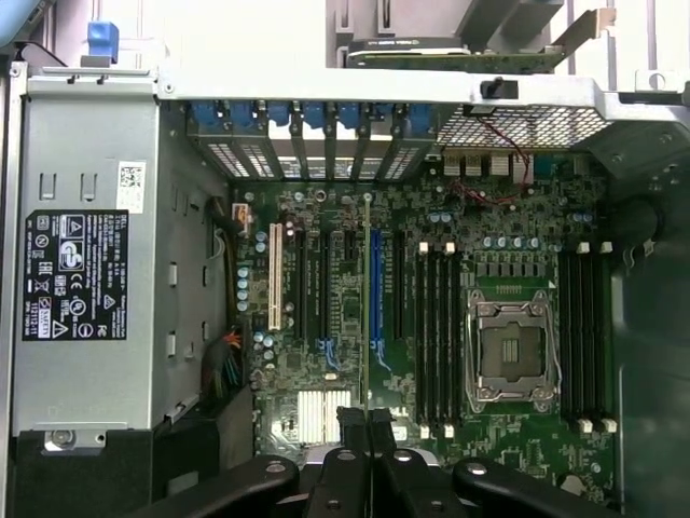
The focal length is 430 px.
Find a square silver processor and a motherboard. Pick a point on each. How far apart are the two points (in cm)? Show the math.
Square silver processor: at (511, 362), depth ≈ 35.6 cm
Motherboard: at (437, 297), depth ≈ 35.8 cm
Offset across the image ≈ 8.3 cm
Depth offset = 35.8 - 35.6 = 0.2 cm
Distance = √(offset across the image² + depth offset²) = √(8.3² + 0.2²) = 8.3 cm
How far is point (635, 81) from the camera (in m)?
0.235
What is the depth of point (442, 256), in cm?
35.7
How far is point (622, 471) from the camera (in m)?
0.351
